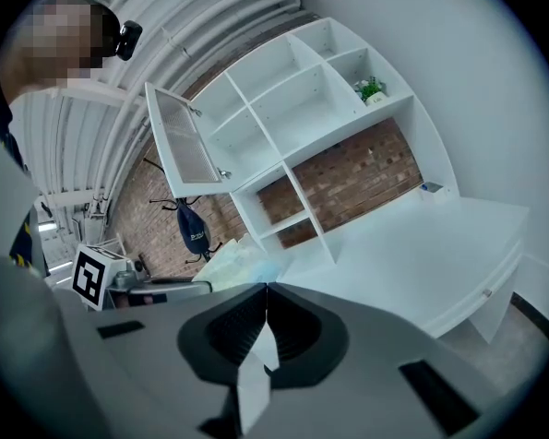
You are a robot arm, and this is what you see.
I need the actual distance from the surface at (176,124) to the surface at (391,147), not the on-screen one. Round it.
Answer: 118 cm.
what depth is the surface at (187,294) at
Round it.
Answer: 15 cm.
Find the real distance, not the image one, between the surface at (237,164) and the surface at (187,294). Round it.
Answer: 82 cm.
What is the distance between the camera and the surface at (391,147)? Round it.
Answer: 66 cm.
